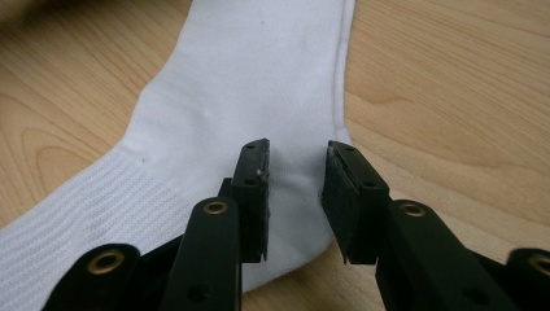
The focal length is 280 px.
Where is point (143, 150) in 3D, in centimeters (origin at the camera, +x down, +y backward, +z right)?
(-0.2, -12.1, -5.7)

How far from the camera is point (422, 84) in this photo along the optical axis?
0.453ft

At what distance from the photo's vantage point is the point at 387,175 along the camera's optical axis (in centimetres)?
11.5

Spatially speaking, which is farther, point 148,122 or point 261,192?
point 148,122

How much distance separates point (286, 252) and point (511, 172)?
99 mm

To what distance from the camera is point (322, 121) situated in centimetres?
12.5

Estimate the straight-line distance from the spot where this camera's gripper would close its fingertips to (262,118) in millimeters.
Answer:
31

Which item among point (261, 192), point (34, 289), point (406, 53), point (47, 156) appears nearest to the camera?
point (261, 192)

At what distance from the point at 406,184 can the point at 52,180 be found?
14.5 cm

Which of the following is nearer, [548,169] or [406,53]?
[548,169]

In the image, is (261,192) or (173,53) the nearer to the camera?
(261,192)

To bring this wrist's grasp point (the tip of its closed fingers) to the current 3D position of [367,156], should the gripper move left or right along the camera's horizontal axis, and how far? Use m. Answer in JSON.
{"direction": "right", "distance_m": 0.031}

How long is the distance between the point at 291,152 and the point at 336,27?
90mm

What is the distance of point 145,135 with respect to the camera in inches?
4.92

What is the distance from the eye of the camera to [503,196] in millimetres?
110

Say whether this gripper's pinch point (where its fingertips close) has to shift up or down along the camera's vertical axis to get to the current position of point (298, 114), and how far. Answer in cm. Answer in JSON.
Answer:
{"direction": "up", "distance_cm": 2.5}

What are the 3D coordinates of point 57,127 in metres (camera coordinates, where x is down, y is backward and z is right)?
(-0.013, -0.128, -0.099)

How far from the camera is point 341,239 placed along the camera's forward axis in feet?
0.26

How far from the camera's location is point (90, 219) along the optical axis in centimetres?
10.7

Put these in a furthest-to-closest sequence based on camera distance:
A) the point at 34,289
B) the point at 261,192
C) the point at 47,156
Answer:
1. the point at 47,156
2. the point at 34,289
3. the point at 261,192

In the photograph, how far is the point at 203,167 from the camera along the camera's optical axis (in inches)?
4.60

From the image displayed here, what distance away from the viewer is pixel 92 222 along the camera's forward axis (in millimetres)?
107

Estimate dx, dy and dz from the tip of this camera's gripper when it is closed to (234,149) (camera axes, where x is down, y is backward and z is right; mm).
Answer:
(-9, -8, -26)

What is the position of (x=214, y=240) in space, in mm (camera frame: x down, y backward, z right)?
(17, -58, -12)

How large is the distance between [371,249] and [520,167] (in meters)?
0.09

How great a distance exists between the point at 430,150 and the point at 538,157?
45mm

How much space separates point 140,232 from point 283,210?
55 millimetres
